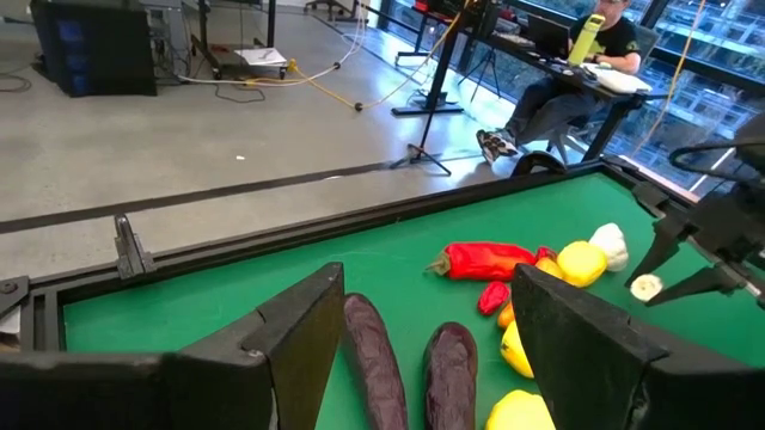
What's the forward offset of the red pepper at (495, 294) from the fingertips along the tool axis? About 23.9 centimeters
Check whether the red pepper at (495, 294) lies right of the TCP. Yes
